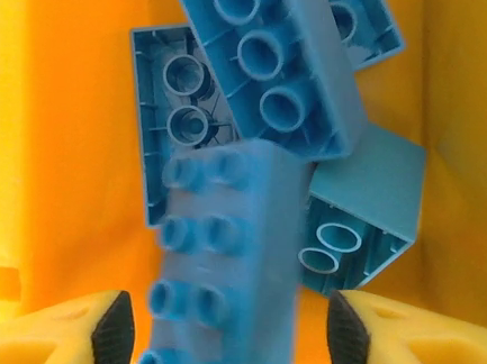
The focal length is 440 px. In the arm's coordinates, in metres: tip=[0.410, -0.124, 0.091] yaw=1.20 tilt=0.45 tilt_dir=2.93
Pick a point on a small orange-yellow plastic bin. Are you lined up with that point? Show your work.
Small orange-yellow plastic bin: at (64, 101)
Where the gripper would land: (230, 314)
Error right in the picture ~ -0.038 m
Error up in the picture ~ 0.046 m
Picture right, in the arm's axes = (cos(yaw), sin(yaw)) = (cos(1.20), sin(1.20)) = (0.362, 0.932)
Picture up, in the arm's axes = (-sin(yaw), cos(yaw)) = (-0.932, 0.362)
Move = error right * picture right + error up * picture up = -0.038 * (0.362, 0.932) + 0.046 * (-0.932, 0.362) = (-0.057, -0.019) m
Goal = tip + move = (0.410, -0.124) + (-0.057, -0.019) = (0.353, -0.143) m
Length of the move = sqrt((-0.057)**2 + (-0.019)**2) = 0.060 m
Lined up (within 0.02 m)? 0.060 >= 0.02, so no
